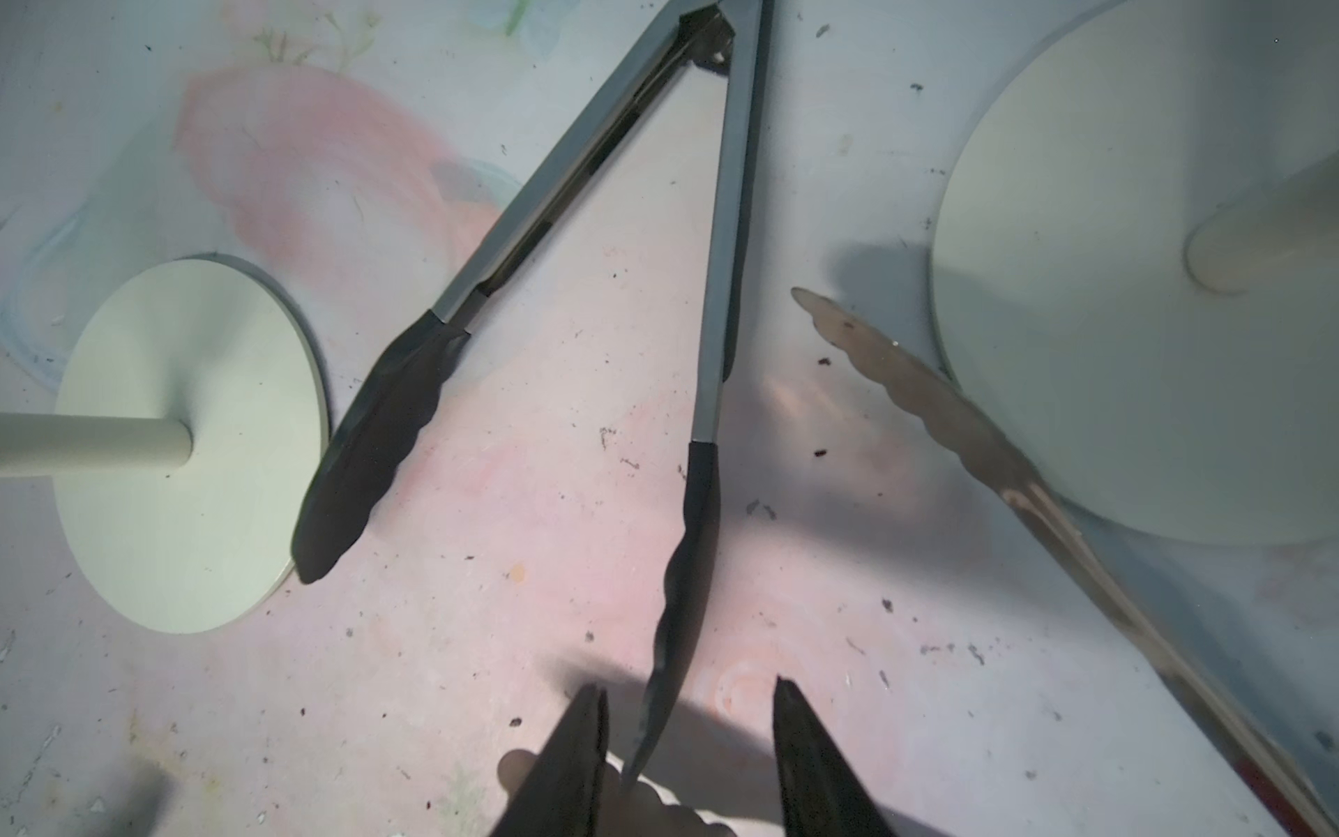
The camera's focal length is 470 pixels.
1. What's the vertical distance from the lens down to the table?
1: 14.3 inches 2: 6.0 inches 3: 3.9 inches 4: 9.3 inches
2: 6.0 inches
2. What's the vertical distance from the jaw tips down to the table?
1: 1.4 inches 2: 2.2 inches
2: 2.2 inches
